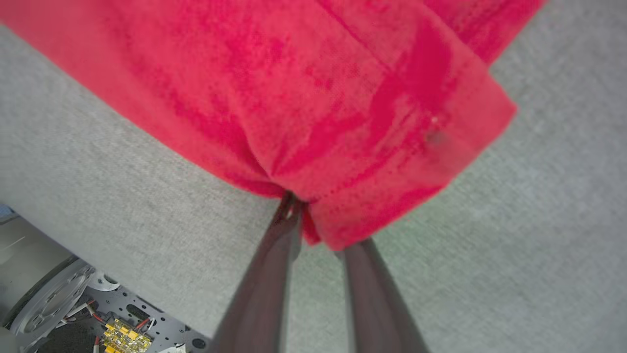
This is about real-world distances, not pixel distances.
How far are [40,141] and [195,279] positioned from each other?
0.095m

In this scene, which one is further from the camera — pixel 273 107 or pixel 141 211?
pixel 141 211

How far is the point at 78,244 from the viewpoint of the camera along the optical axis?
131mm

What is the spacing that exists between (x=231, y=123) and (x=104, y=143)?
60 mm

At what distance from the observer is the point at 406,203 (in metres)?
0.086

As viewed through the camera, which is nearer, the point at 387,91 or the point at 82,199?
the point at 387,91

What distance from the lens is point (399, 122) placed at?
78 millimetres

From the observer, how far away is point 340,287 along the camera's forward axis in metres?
0.113

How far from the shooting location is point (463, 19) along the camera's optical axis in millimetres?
68

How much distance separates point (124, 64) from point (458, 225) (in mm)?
136

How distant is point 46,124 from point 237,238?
0.314 feet

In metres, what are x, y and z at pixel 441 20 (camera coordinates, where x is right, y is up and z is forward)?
(0.037, 0.044, 0.068)

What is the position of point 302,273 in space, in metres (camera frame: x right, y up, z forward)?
(-0.004, -0.047, 0.113)

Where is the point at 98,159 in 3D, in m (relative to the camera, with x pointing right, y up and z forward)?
(-0.092, 0.006, 0.102)

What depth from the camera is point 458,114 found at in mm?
76

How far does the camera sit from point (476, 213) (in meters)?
0.094

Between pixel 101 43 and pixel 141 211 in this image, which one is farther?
pixel 141 211

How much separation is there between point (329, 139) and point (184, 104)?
0.169 ft

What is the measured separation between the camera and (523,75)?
77 mm

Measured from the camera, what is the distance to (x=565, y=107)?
0.079m

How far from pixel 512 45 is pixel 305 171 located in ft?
0.254
